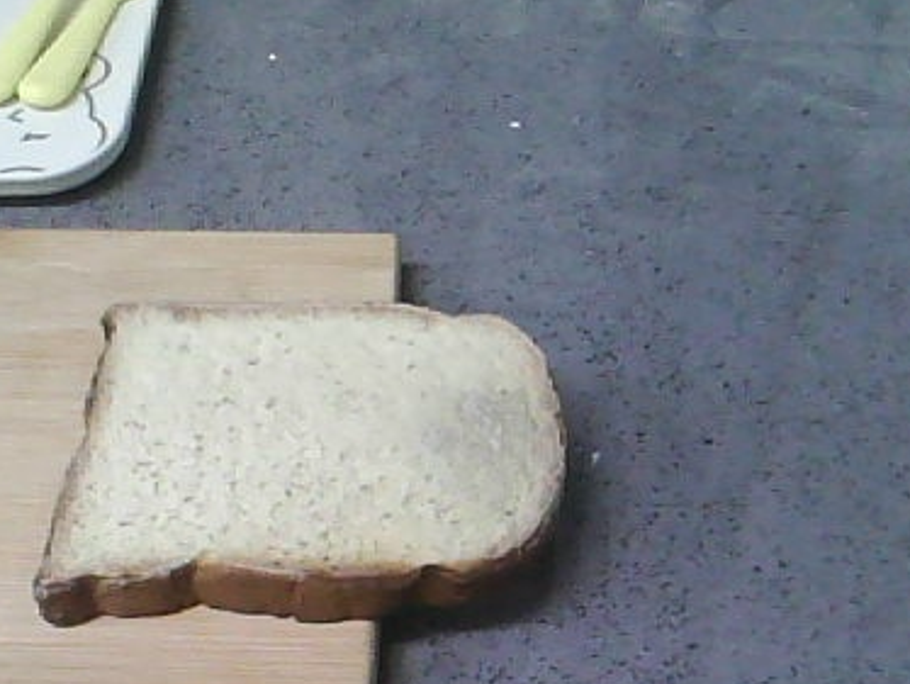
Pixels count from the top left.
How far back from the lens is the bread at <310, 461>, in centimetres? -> roughly 33.0 centimetres
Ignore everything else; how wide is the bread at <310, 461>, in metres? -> roughly 0.135 metres
